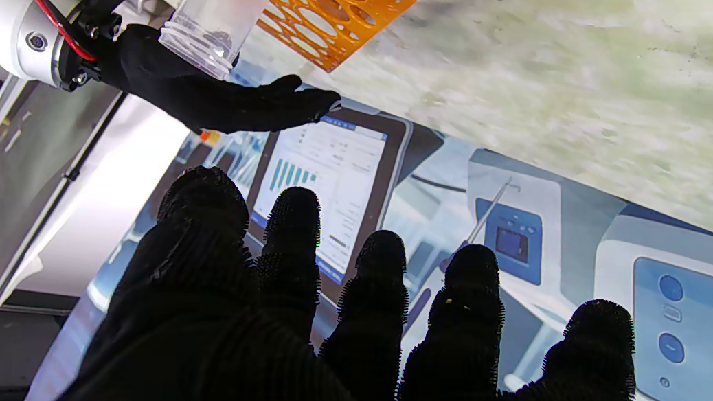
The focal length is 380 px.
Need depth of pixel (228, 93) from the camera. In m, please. About 0.28 meters
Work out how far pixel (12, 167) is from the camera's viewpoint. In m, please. About 1.51 meters
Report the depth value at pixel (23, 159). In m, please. About 1.49 meters
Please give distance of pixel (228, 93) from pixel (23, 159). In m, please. About 1.75 meters
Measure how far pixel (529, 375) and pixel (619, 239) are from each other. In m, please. About 0.22 meters
